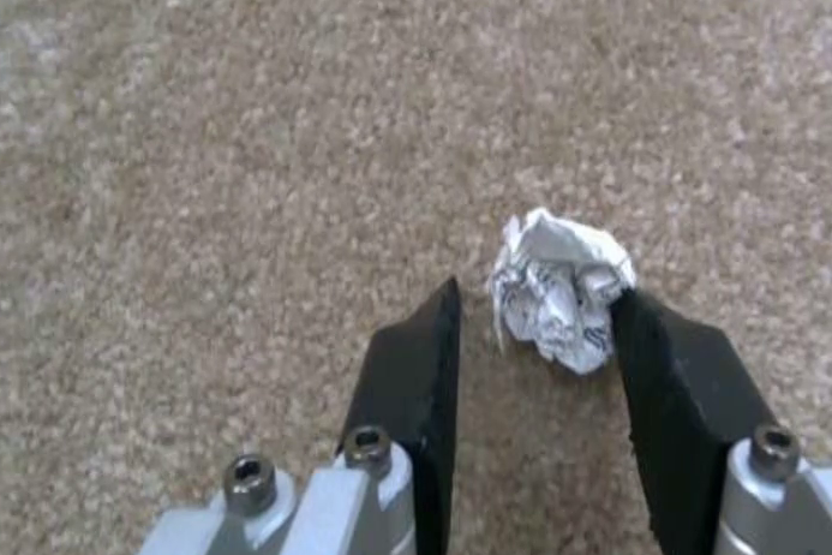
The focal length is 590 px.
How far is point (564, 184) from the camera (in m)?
0.152
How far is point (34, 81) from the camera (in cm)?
15.0
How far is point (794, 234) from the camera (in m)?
0.152
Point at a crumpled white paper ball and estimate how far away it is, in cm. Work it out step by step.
Location: (560, 287)
Opposite edges: (493, 269), (610, 308)
Apparent span = sqrt((610 - 493)^2 + (308 - 269)^2) = 123 px
Physical span: about 2.8 cm
Depth = focal length * physical span / apparent span = 590 * 2.8 / 123 = 13.4 cm
